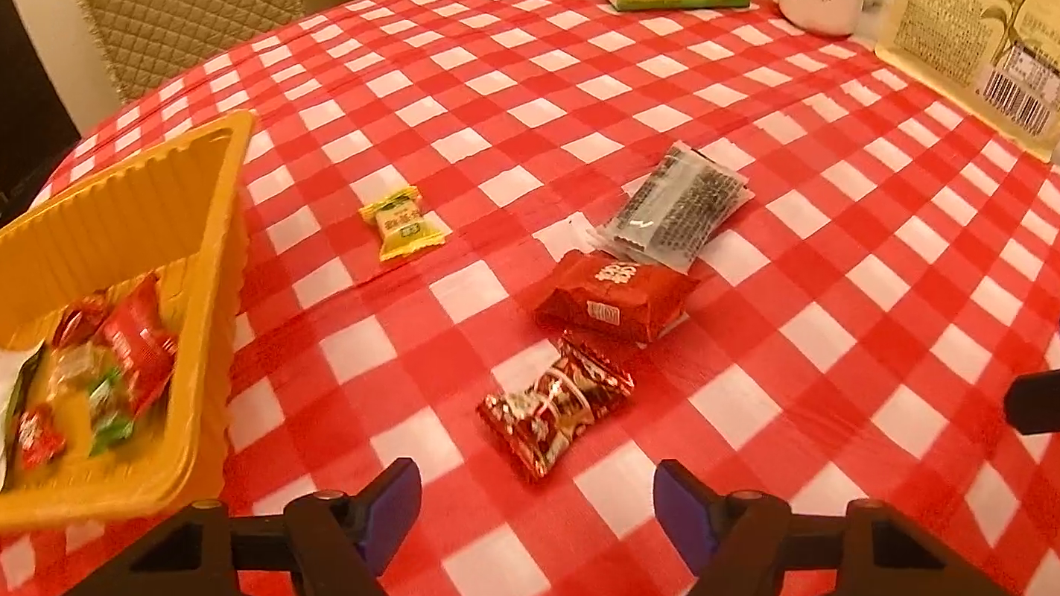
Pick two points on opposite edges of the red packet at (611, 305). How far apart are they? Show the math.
Actual span ≈ 3.1 cm
Opposite edges: (606, 337), (620, 260)
Span in pixels = sqrt((620 - 606)^2 + (337 - 260)^2) = 78 px
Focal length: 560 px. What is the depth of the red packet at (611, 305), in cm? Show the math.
Distance = focal length * actual span / span in pixels = 560 * 3.1 / 78 = 22.3 cm
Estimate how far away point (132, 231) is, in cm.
25.6
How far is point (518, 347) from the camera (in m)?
0.225
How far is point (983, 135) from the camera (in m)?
0.308
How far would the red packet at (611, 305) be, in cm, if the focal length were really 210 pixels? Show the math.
Distance = focal length * actual span / span in pixels = 210 * 3.1 / 78 = 8.3 cm
